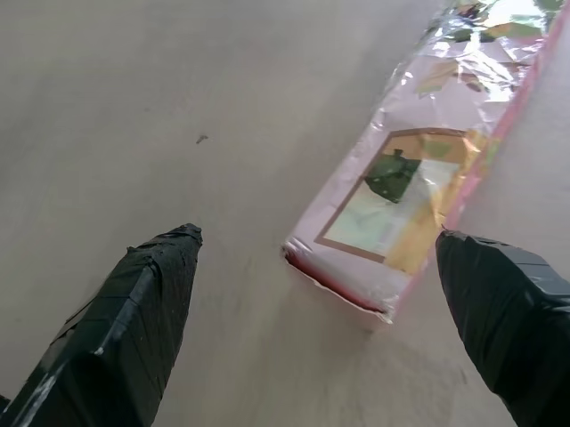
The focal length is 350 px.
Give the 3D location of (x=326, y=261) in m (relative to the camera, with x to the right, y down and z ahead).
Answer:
(0.018, 0.019, 0.136)

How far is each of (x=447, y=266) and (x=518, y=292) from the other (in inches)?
1.12

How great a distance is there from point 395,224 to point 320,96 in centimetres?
13.2

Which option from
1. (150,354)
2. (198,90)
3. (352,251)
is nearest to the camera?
(150,354)

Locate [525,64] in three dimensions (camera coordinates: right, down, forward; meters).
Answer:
(0.110, -0.067, 0.155)

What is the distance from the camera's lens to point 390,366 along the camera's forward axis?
16.2 cm

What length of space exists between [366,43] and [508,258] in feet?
0.726

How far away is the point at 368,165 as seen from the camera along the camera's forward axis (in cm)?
14.8

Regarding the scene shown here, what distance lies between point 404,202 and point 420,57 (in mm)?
77

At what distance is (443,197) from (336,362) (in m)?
0.090

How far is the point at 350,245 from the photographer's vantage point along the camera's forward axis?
137 millimetres

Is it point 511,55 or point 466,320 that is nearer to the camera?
point 466,320

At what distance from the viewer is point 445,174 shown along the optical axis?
0.454 ft

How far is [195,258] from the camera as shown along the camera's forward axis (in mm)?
103

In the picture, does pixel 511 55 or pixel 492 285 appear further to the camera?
pixel 511 55

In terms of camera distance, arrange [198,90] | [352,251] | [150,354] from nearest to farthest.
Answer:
[150,354] < [352,251] < [198,90]

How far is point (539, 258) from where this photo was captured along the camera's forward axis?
7.5cm

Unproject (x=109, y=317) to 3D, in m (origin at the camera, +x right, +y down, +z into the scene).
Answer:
(-0.030, 0.018, 0.060)

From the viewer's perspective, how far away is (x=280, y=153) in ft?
0.733

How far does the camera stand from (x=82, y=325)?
2.34 inches

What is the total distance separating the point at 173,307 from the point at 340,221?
79 mm

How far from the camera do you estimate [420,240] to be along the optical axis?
5.21 inches
